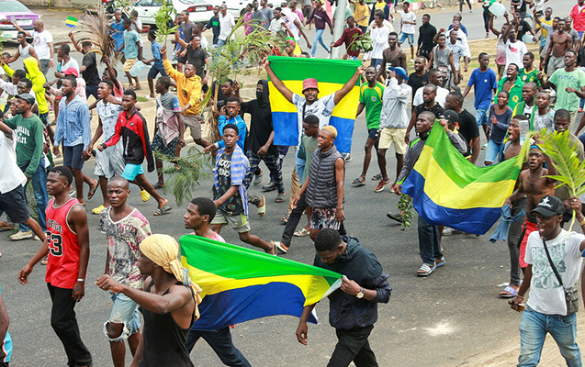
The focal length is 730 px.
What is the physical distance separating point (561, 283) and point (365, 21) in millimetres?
16603

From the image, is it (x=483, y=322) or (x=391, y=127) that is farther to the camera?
(x=391, y=127)

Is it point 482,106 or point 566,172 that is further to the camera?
point 482,106

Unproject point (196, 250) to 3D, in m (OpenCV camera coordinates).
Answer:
(-0.76, 0.54, 5.77)

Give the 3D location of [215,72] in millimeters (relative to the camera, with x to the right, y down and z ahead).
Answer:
(-1110, -1606, 10477)

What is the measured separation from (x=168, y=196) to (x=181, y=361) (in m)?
6.80

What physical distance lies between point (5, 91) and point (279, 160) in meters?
5.10

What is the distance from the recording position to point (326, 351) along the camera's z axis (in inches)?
256

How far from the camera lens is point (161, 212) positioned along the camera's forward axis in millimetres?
10367

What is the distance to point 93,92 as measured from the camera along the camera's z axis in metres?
14.5

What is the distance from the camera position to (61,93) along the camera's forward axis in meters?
10.5

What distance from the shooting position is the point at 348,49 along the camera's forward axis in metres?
14.6

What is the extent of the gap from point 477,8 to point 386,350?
100ft

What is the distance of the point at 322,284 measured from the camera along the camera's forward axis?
5.48 m

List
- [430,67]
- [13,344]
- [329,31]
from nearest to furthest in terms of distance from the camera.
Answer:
[13,344], [430,67], [329,31]

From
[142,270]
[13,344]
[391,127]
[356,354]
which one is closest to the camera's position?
[142,270]

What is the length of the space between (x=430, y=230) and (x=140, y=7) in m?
19.6

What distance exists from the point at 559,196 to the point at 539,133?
0.99 m

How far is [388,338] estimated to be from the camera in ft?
22.1

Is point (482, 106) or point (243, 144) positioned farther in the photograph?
point (482, 106)

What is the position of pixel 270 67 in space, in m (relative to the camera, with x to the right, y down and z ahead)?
(-0.31, -1.63, 10.20)

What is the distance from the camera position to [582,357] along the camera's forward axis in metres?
6.23

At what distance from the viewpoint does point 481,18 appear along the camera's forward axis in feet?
102
